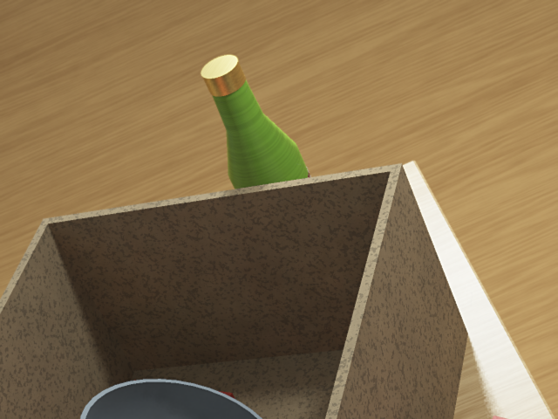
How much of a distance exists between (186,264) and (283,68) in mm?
2365

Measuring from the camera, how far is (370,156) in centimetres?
298.9

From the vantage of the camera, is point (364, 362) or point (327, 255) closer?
point (364, 362)

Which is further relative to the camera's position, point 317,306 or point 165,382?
point 317,306

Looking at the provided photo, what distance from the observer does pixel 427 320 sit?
0.99 meters

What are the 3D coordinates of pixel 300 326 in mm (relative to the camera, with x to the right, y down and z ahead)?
(17, 92, 1105)

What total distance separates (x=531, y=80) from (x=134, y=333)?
78.28 inches

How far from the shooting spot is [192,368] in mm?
1161

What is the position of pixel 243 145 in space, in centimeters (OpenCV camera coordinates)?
(-2.7, -5.0, 108.1)

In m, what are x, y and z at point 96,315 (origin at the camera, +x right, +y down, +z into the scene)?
(-0.149, 0.087, 1.142)

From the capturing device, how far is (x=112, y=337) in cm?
116.1

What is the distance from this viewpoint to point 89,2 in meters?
4.15

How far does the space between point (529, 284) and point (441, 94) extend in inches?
27.69

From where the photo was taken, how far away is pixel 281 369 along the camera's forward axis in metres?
1.12

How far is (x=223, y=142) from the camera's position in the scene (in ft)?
10.67

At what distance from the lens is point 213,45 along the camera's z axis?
364.9cm

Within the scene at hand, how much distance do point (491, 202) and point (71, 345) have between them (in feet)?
5.65

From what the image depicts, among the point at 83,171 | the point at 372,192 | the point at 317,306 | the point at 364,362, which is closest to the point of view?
the point at 364,362

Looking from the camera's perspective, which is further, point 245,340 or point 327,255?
point 245,340

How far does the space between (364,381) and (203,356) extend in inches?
12.55

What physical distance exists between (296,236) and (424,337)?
5.13 inches

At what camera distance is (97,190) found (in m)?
3.29

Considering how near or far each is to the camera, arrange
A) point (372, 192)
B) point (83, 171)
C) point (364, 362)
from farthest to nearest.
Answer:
point (83, 171) → point (372, 192) → point (364, 362)
